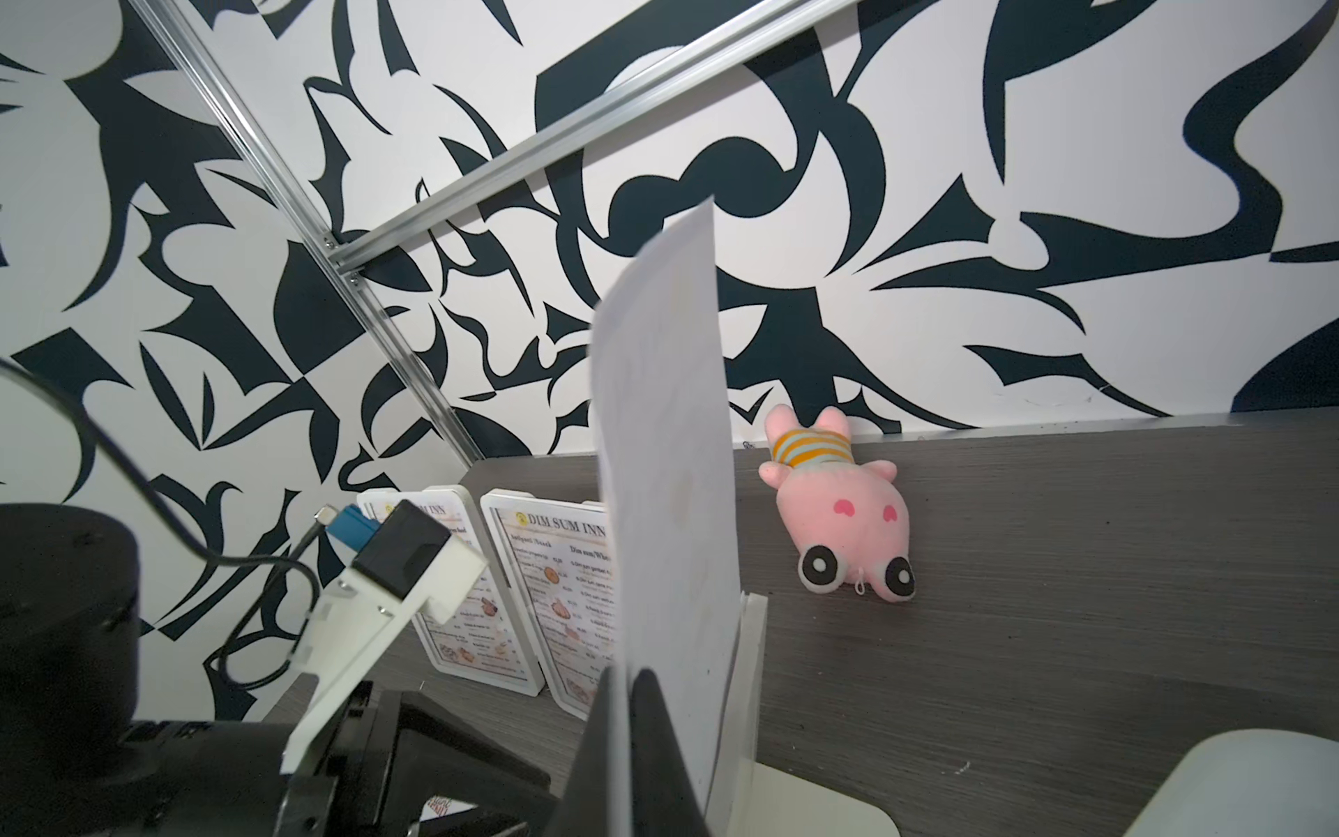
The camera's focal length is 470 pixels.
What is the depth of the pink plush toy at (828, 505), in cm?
39.3
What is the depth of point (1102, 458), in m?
0.42
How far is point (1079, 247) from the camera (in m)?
0.41
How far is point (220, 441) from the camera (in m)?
0.65
